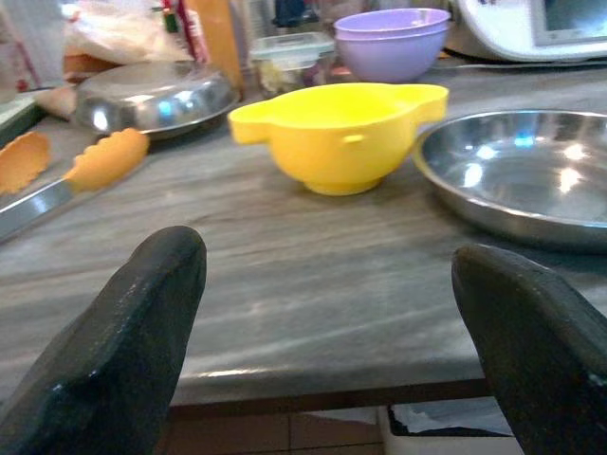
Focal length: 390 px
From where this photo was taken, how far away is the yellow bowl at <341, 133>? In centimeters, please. 21.9 cm.
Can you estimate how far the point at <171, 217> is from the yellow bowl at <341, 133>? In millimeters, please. 135 mm.
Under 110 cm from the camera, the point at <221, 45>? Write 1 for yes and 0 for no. 1
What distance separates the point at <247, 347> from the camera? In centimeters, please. 17.1 cm.
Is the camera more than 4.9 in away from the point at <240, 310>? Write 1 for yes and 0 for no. 1
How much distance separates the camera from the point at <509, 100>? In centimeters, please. 41.0 cm.
